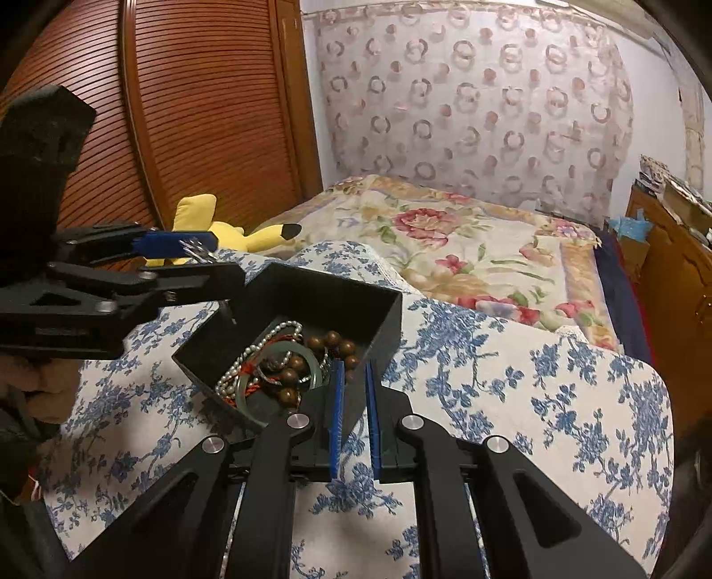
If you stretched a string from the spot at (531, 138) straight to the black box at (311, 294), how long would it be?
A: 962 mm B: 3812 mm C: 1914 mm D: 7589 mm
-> C: 1914 mm
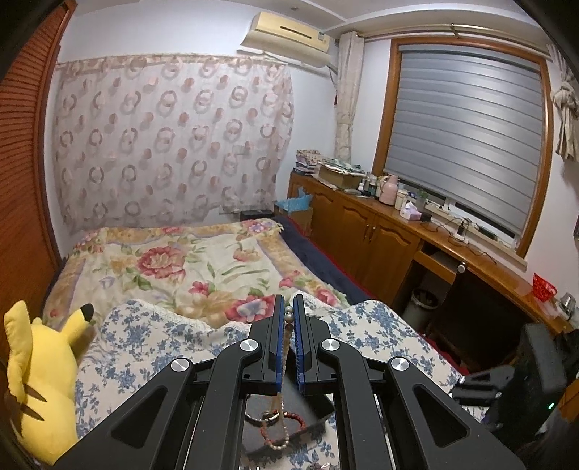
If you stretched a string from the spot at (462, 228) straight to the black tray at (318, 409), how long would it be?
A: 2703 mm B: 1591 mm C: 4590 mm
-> B: 1591 mm
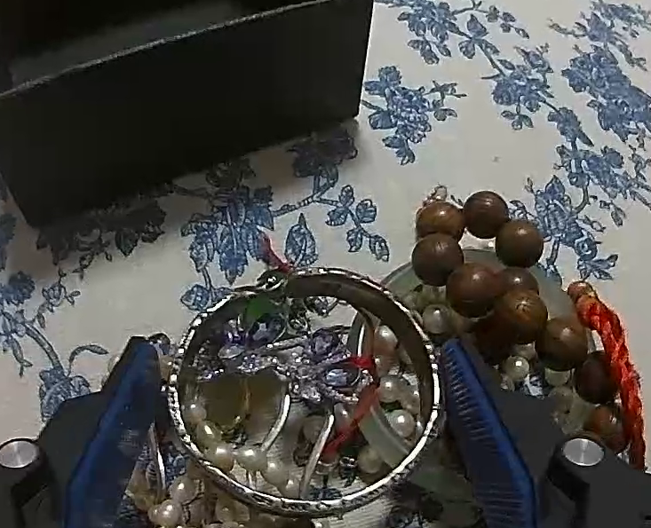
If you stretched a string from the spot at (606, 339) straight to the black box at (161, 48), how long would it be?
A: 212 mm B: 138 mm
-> B: 138 mm
